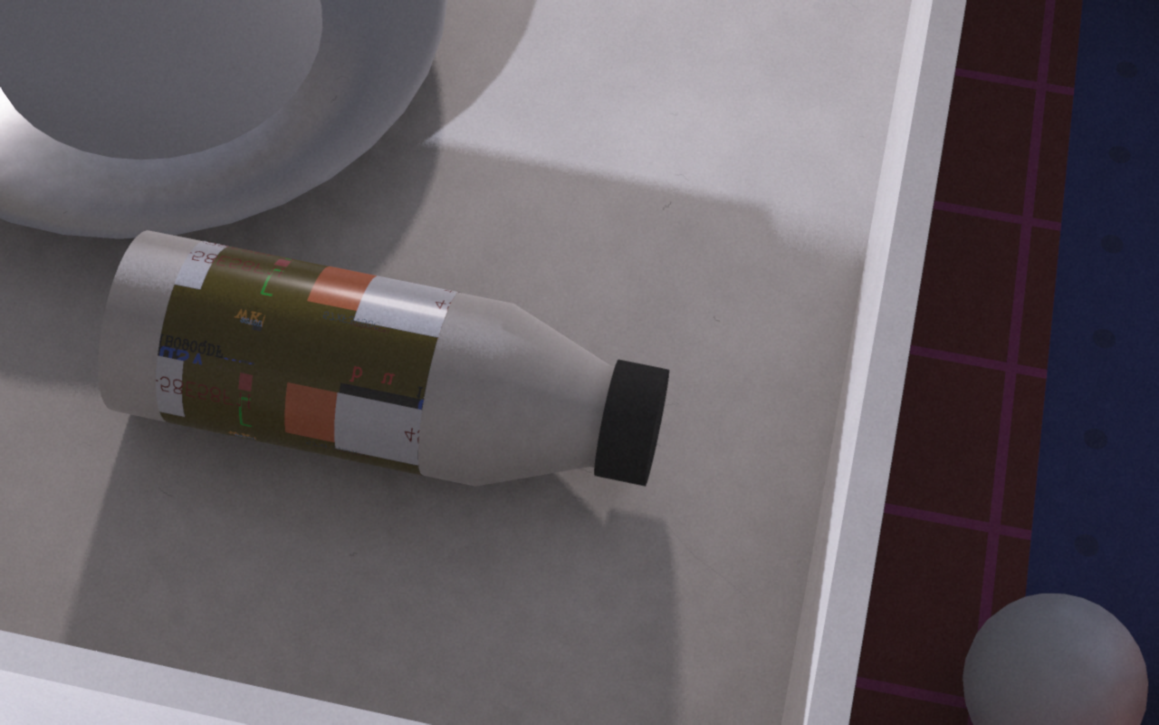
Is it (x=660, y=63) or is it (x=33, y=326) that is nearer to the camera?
(x=33, y=326)

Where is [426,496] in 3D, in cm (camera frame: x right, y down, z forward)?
(-3.9, 3.4, 54.1)

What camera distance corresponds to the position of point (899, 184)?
0.46m

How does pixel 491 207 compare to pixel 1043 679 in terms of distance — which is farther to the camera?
pixel 491 207

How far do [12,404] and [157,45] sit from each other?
12.2 cm

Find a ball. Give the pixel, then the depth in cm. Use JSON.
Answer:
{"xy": [1055, 666], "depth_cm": 47.8}

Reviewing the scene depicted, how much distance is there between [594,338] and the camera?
0.57 metres

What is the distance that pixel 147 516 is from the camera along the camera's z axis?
53.6 cm

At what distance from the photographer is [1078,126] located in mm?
613

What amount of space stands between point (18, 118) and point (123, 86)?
0.101 ft

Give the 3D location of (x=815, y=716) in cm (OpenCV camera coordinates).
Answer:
(4.4, 6.5, 38.8)

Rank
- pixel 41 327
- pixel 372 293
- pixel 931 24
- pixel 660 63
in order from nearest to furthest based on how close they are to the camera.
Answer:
pixel 931 24 → pixel 372 293 → pixel 41 327 → pixel 660 63

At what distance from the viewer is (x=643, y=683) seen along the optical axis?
516 mm

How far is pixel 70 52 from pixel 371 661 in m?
0.21

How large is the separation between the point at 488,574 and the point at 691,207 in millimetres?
127

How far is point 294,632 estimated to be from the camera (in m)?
0.52

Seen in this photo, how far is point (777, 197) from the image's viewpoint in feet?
1.95

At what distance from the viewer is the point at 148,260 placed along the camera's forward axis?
52.1 centimetres
